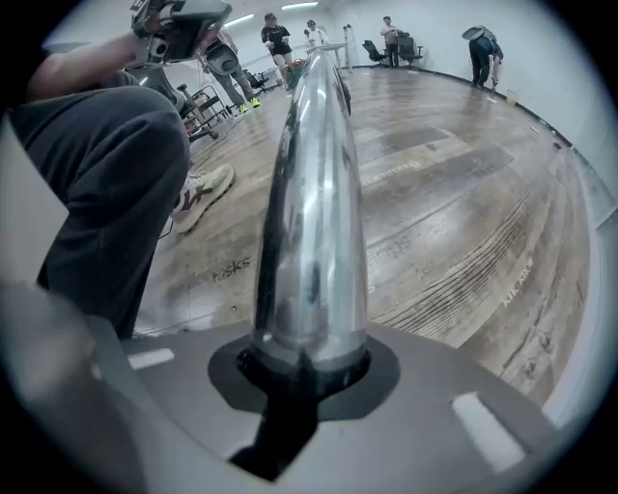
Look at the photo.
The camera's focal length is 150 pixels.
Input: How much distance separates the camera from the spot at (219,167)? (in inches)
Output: It's about 17.0 inches away.
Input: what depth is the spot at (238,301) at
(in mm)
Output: 242 millimetres, roughly.
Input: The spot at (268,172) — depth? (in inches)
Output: The spot at (268,172) sits about 16.5 inches away.
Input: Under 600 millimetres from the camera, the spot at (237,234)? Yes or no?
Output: Yes
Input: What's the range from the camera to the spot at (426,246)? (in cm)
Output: I'd say 19.7 centimetres.
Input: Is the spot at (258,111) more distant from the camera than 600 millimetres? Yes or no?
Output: Yes
